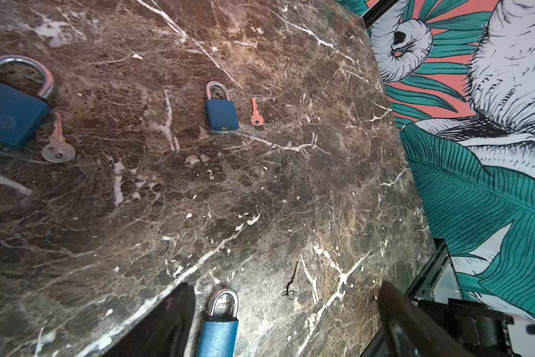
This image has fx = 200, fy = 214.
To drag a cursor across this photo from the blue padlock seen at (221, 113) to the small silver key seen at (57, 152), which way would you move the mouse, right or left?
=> left
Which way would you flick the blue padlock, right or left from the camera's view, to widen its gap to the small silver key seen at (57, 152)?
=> right
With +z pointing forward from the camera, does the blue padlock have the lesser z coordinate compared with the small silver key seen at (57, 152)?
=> no
